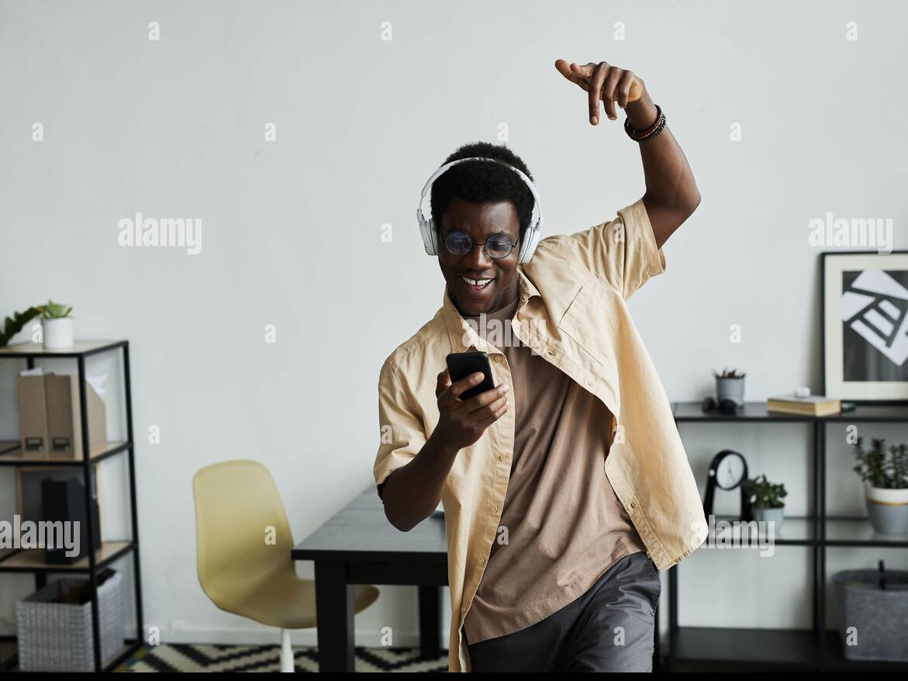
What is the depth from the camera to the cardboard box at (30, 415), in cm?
335.7
